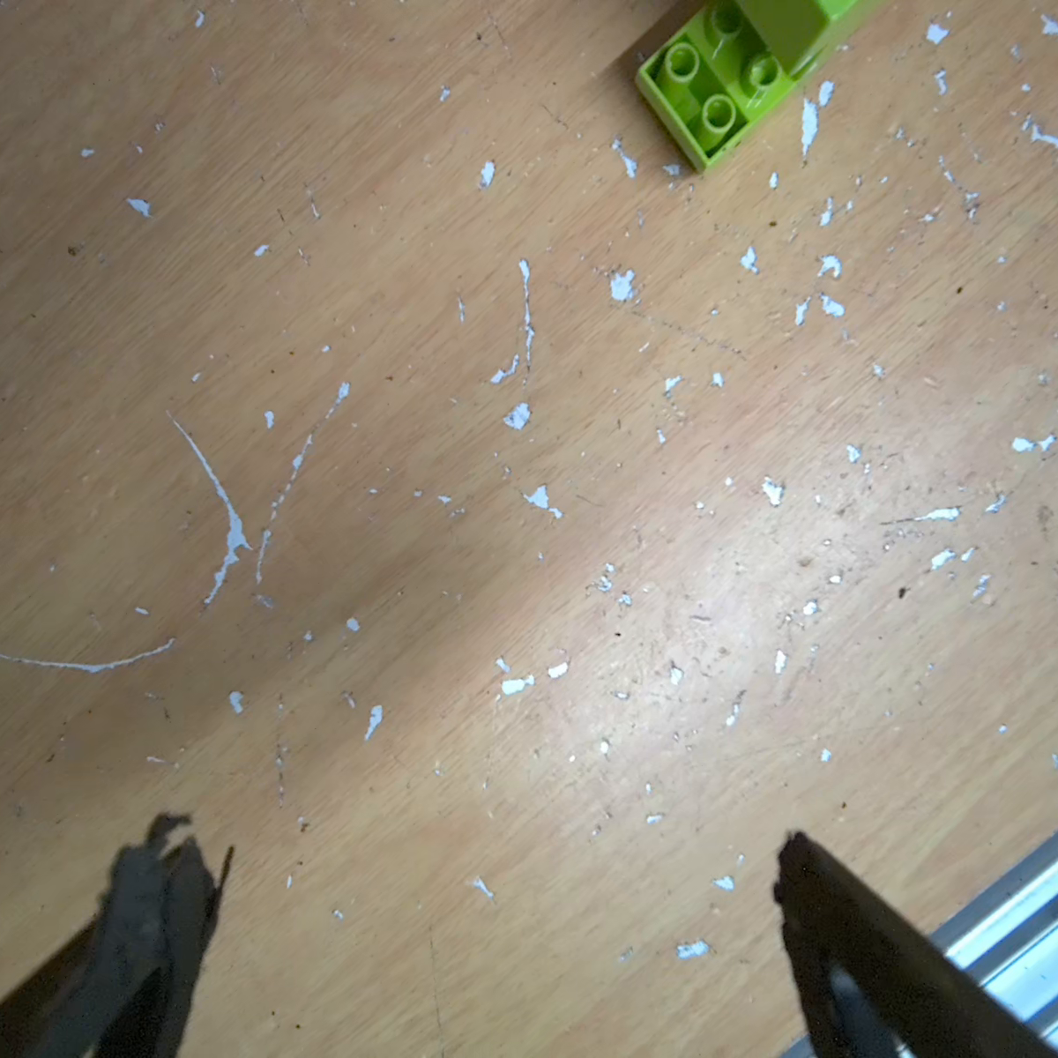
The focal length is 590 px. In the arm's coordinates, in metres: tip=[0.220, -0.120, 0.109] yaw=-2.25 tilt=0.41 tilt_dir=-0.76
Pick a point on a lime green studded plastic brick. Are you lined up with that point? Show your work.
Lime green studded plastic brick: pixel (712, 108)
Spot straight below the gripper: (472, 677)
Gap right in the picture: about 0.066 m
Gap up in the picture: about 0.157 m
Picture right, in the arm's axes = (cos(yaw), sin(yaw)) = (cos(-2.25), sin(-2.25)) = (-0.628, -0.778)
Picture up, in the arm's axes = (-sin(yaw), cos(yaw)) = (0.778, -0.628)
Move = gap right * picture right + gap up * picture up = 0.066 * (-0.628, -0.778) + 0.157 * (0.778, -0.628) = (0.081, -0.150) m
Target = tip + move = (0.220, -0.120) + (0.081, -0.150) = (0.301, -0.270) m
Distance to move = sqrt(0.081^2 + (-0.150)^2) = 0.170 m
Lined up (within 0.02 m)? 0.170 >= 0.02, so no
